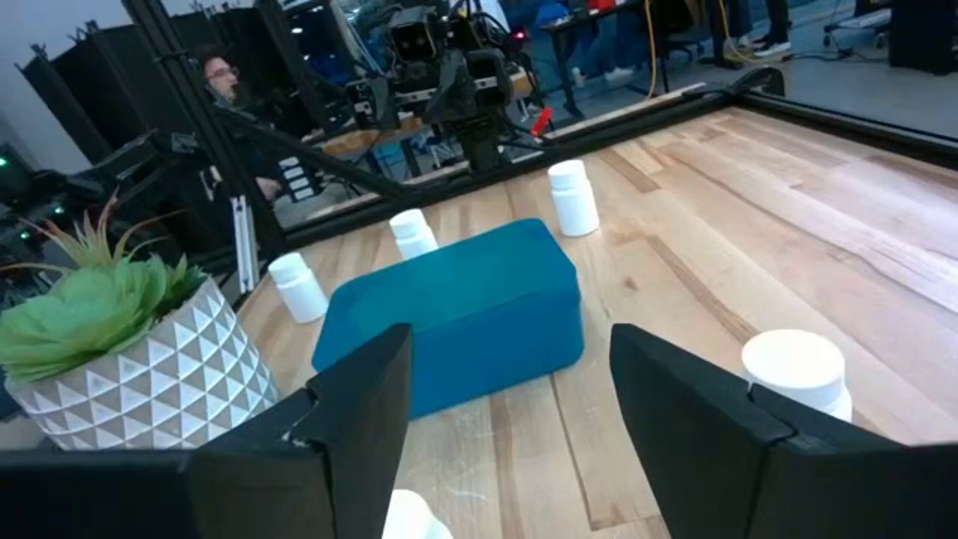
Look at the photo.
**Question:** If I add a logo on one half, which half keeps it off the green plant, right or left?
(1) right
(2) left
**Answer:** (1)

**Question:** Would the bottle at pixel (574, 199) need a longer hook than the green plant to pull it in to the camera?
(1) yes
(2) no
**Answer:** (1)

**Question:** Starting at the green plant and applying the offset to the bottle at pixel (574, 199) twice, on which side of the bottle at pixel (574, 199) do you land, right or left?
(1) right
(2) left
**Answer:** (1)

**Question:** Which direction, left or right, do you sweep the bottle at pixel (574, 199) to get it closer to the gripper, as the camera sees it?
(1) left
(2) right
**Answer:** (1)

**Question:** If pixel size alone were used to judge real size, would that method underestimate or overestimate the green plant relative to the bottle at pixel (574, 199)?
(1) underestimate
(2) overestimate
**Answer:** (2)

